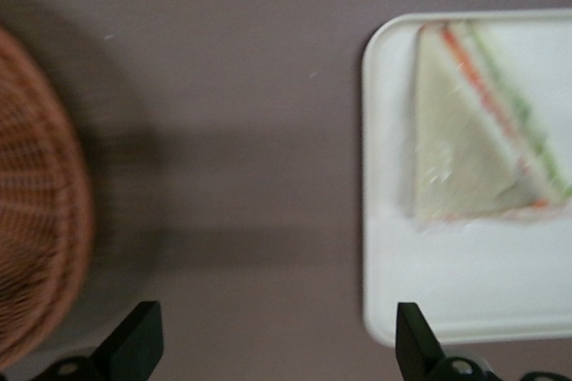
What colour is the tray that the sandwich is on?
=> White
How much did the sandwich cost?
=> Can't tell from the photo
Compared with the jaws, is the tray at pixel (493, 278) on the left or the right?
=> Right
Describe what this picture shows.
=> A gripper is above a table with a wrapped triangular sandwich on a tray to the right and part of a woven basket to the left.
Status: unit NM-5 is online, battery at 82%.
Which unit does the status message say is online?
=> The unit that is online is NM-5.
